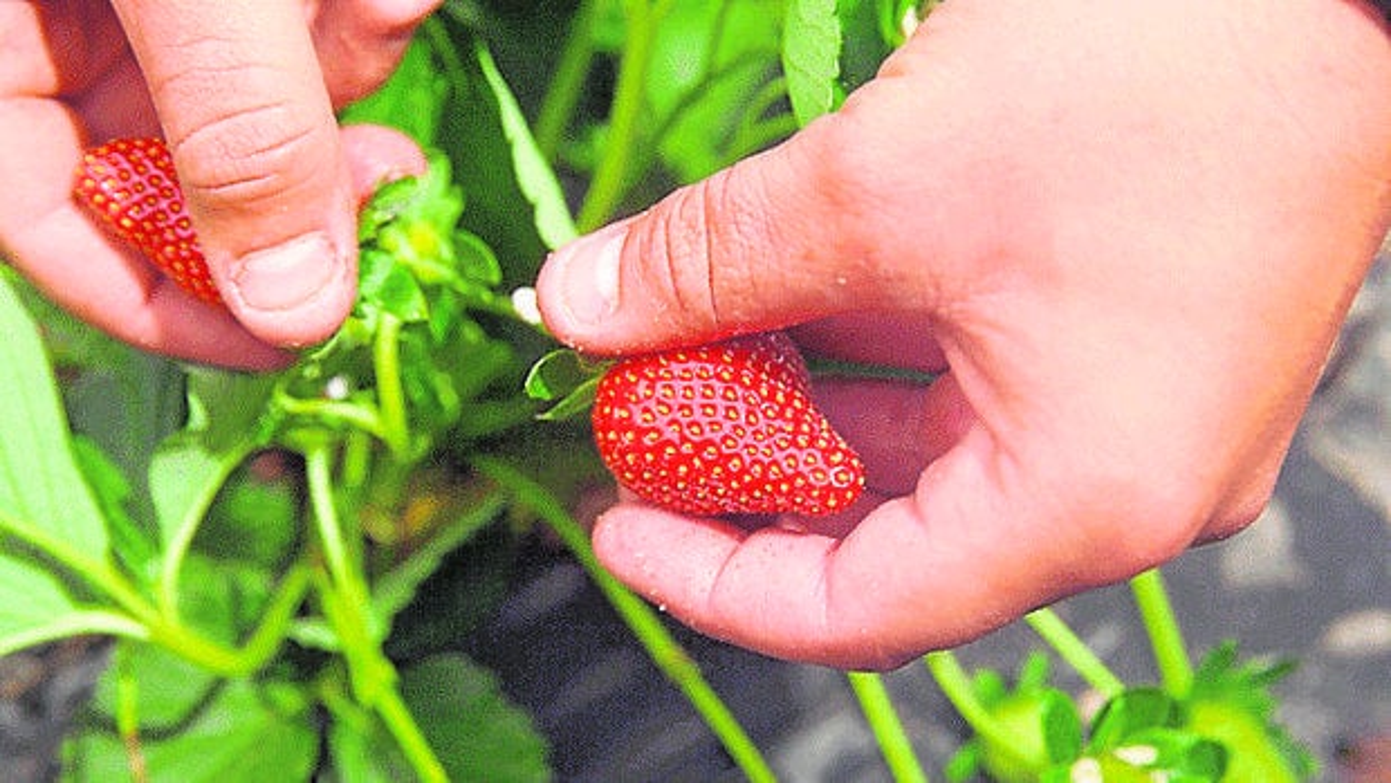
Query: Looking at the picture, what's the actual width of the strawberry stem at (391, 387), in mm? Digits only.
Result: 3
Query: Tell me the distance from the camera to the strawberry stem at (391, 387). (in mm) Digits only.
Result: 313
